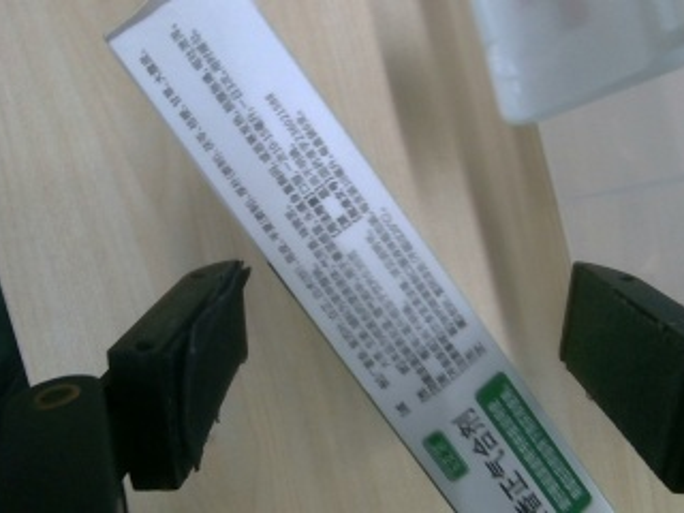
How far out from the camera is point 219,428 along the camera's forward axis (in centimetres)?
18.9

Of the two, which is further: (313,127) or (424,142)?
(424,142)

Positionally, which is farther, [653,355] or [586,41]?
[586,41]

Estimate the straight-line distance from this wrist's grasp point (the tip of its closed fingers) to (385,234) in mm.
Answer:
24

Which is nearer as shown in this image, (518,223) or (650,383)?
(650,383)

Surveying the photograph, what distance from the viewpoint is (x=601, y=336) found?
87 mm

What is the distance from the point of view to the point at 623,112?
7.61 inches

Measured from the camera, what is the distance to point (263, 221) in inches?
3.54

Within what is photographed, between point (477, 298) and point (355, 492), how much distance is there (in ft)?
0.316

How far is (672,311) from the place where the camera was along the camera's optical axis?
0.075m

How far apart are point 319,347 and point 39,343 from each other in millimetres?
108

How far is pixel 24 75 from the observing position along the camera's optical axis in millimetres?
179

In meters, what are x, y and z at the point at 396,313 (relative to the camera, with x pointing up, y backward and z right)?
(-0.011, -0.091, 0.011)

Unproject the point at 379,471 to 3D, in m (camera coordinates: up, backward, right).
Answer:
(-0.090, -0.195, 0.016)

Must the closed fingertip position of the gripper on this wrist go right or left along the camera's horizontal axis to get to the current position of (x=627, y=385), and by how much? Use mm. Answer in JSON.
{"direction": "right", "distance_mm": 37}

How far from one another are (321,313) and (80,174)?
0.456ft

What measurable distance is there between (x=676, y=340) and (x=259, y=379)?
152 millimetres

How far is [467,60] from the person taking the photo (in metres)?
0.190

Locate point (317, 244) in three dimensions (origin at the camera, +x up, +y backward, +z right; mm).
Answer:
(2, -90, -5)

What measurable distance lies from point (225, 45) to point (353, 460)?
16.6cm

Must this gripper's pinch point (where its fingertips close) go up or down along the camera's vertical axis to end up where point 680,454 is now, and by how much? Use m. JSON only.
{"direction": "down", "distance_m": 0.024}

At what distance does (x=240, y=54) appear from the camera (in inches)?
3.49

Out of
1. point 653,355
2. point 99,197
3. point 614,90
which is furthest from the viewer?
point 99,197

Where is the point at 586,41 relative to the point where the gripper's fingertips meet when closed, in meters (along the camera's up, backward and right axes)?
(0.062, -0.004, 0.050)

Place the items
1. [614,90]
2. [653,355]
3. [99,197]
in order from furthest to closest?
[99,197] → [614,90] → [653,355]

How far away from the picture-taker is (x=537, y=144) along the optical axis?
7.65 inches
